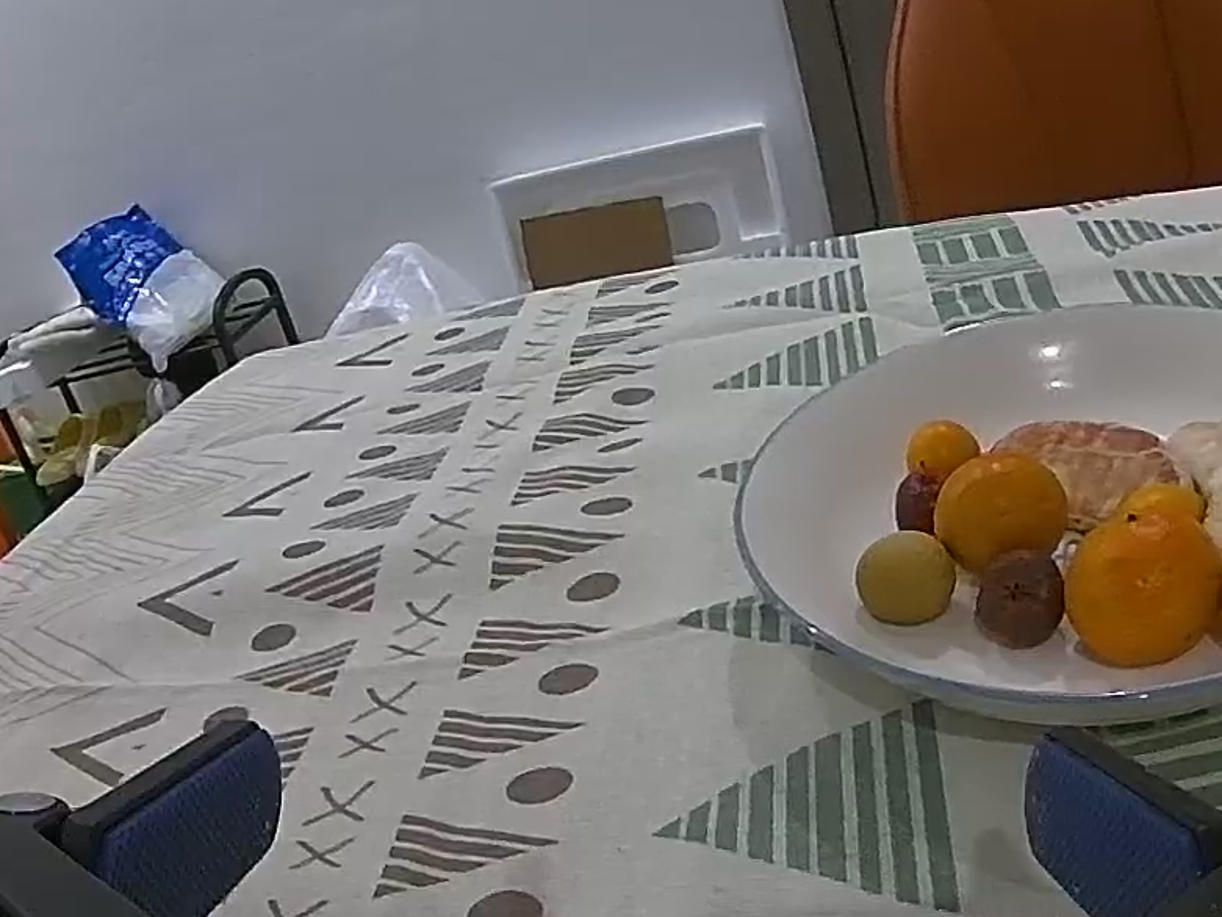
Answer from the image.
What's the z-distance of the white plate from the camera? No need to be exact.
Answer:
15 inches
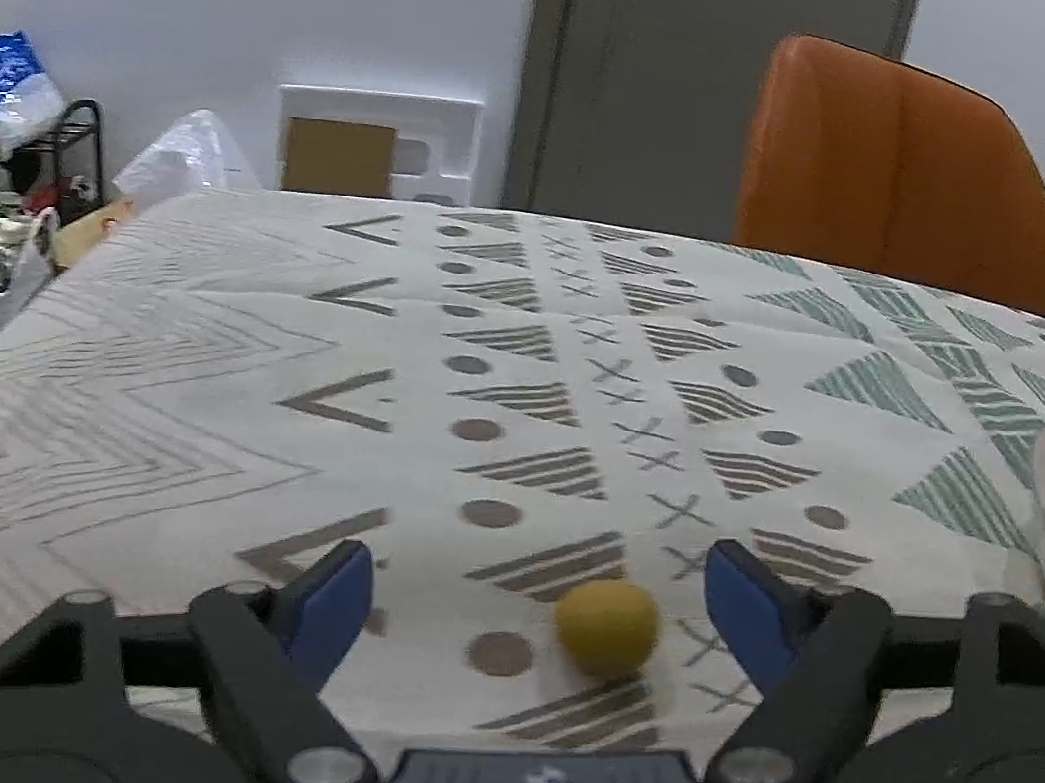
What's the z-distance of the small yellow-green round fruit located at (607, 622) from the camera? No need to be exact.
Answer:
7 inches
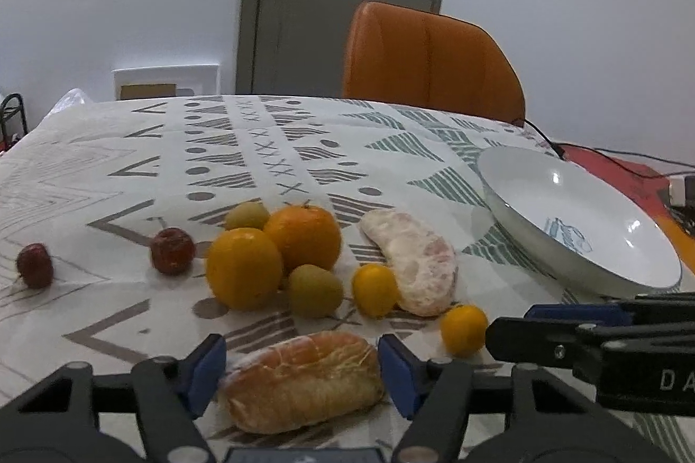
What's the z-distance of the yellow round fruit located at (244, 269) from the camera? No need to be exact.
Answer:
7 inches
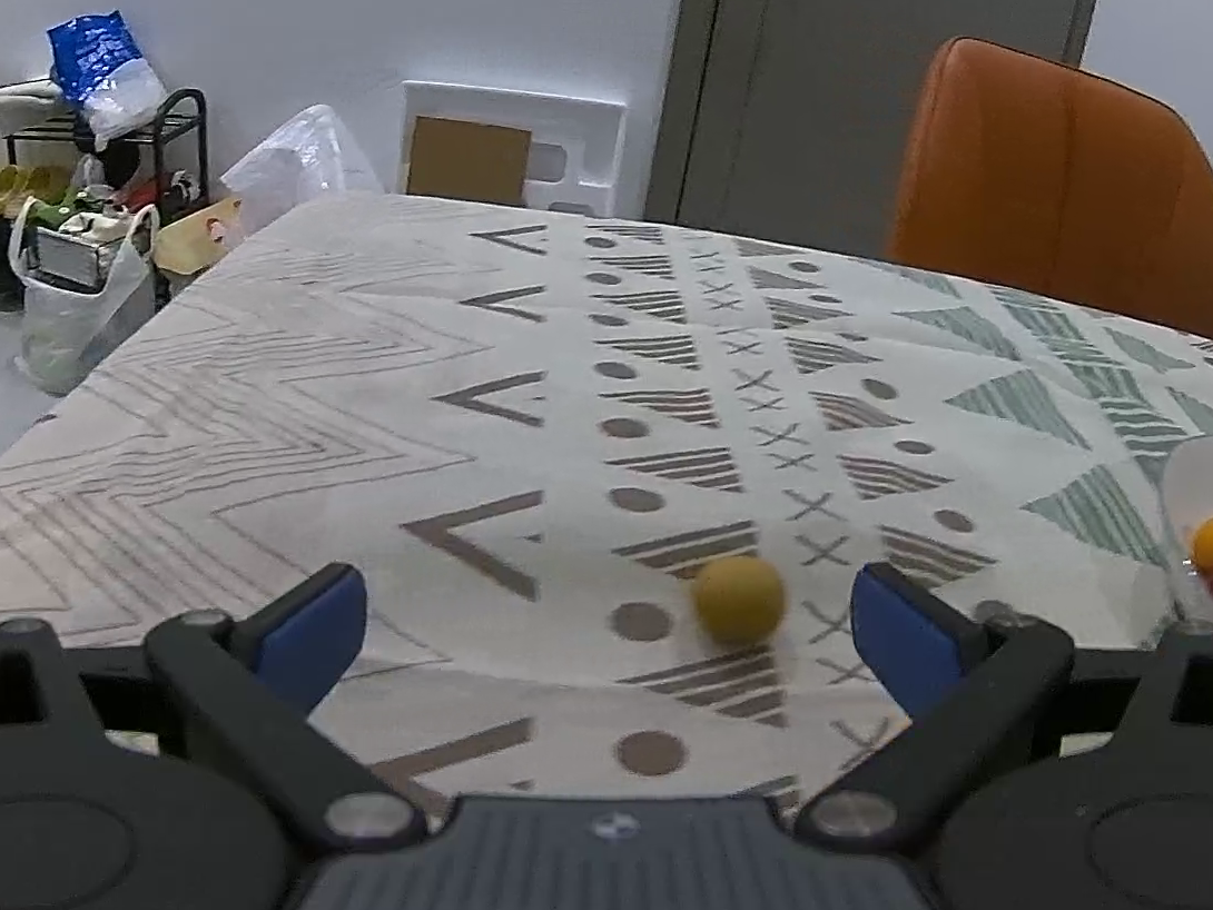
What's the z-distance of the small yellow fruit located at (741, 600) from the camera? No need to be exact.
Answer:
9 inches
